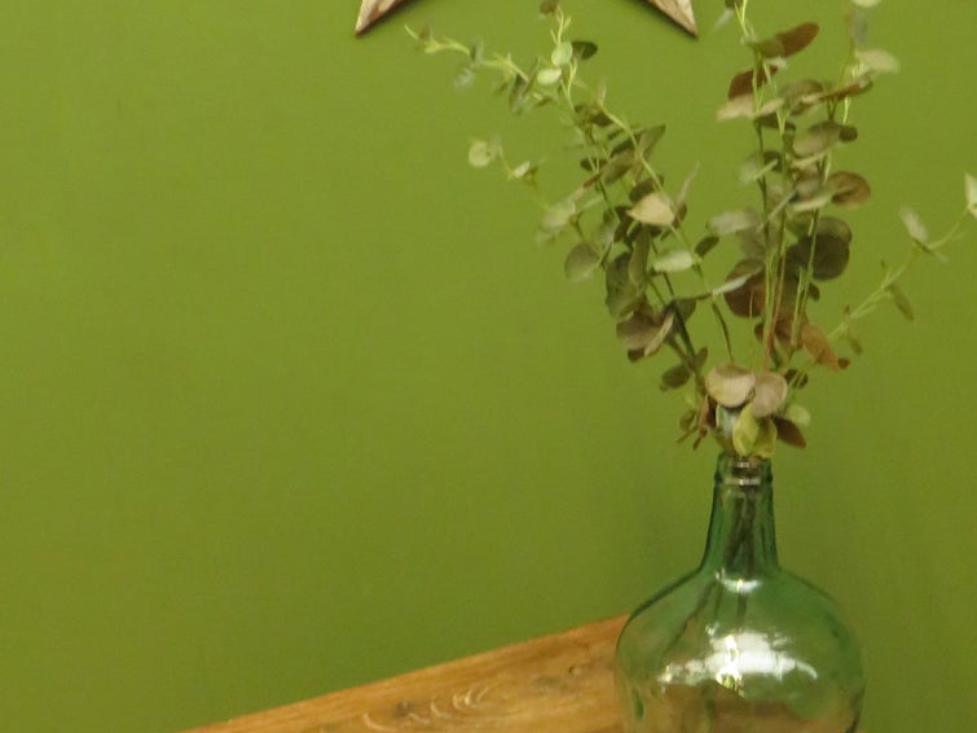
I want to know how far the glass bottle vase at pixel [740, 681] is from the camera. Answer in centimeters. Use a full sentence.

The glass bottle vase at pixel [740, 681] lies at roughly 157.4 cm from the camera.

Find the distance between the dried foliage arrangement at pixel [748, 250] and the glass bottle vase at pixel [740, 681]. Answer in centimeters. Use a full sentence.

Between the dried foliage arrangement at pixel [748, 250] and the glass bottle vase at pixel [740, 681], the distance is 31.9 cm.

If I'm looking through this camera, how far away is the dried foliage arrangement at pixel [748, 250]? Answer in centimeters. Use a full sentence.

The dried foliage arrangement at pixel [748, 250] is at a depth of 149.1 cm.

